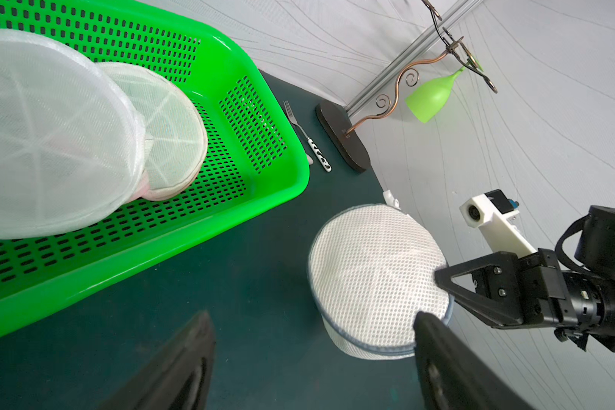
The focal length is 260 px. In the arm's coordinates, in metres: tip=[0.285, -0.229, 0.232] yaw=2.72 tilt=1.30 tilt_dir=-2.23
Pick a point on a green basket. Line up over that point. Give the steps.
Green basket: pixel (20, 279)
Going straight down, the gripper lands at: (144, 387)
Gap right in the image ≈ -0.113 m
Gap up in the image ≈ 0.054 m
Image right, in the arm's axes = (cos(yaw), sin(yaw)) = (cos(2.72), sin(2.72)) = (-0.912, 0.409)
Image up, in the arm's axes = (-sin(yaw), cos(yaw)) = (-0.409, -0.912)
Move = gap right × image right + gap up × image up = -0.113 × (-0.912, 0.409) + 0.054 × (-0.409, -0.912) = (0.081, -0.095) m
Target = tip + move = (0.285, -0.229) + (0.081, -0.095) = (0.366, -0.324) m
Length of the move = √(0.081² + (-0.095)²) = 0.125 m
Lined up to begin with (within 0.02 m)? 0.125 ≥ 0.02, so no
